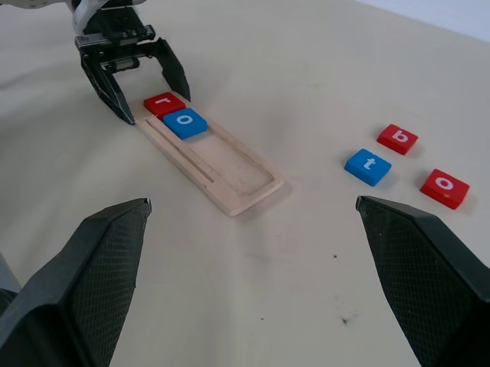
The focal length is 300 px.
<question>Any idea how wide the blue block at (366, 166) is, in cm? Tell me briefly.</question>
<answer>About 3.1 cm.</answer>
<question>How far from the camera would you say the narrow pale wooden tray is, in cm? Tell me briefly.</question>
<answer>Approximately 25.9 cm.</answer>
